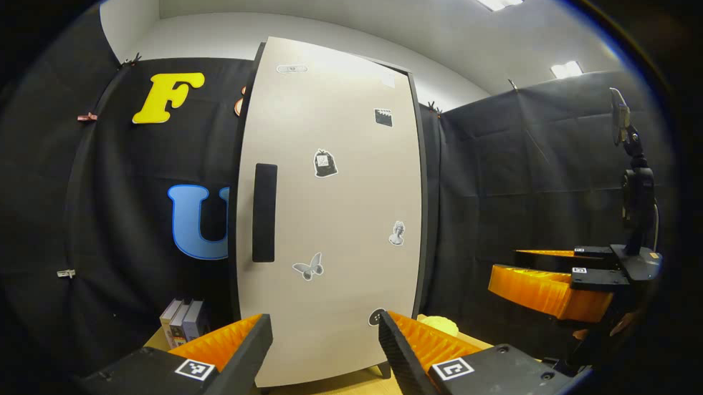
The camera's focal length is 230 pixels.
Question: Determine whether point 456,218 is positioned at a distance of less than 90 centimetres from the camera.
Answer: No

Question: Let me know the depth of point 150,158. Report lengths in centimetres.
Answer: Approximately 60.5 centimetres.

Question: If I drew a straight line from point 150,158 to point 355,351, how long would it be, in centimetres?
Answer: approx 96.3 centimetres

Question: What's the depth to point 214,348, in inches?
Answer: Roughly 3.0 inches.

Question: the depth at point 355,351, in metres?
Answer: I'd estimate 0.374 metres.

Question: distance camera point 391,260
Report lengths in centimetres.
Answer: About 43.9 centimetres from the camera.

